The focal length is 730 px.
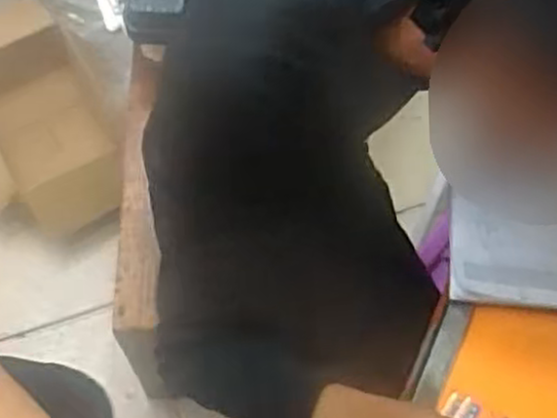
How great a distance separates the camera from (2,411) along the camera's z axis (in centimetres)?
34.1

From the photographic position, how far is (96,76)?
1.68 metres

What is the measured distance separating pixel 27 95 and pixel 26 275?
0.43 meters

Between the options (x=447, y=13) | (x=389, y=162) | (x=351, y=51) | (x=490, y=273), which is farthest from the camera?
(x=389, y=162)

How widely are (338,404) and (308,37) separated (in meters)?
0.28

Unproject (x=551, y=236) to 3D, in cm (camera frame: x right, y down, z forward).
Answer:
(24.1, 2.4, 66.1)

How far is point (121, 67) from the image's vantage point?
5.444 feet

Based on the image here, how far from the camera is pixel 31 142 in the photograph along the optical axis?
5.623 feet

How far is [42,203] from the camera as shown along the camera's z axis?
5.146 feet

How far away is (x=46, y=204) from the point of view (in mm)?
1568

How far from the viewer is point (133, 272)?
104.8 centimetres

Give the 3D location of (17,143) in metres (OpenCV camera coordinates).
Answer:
(-0.620, -0.155, 1.710)

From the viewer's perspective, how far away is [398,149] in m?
1.64

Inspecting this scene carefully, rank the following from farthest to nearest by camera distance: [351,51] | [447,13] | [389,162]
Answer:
1. [389,162]
2. [351,51]
3. [447,13]

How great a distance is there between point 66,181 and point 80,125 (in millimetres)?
203

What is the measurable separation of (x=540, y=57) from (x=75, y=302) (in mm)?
1224

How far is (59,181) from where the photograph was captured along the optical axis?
1.56m

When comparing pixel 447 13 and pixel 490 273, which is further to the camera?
pixel 490 273

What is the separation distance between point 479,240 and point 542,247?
2.26 inches

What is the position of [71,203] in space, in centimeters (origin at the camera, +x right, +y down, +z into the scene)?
(-44.7, -1.3, 156.0)

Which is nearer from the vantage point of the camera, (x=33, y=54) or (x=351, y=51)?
(x=351, y=51)

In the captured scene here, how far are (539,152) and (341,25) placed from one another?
0.18 metres
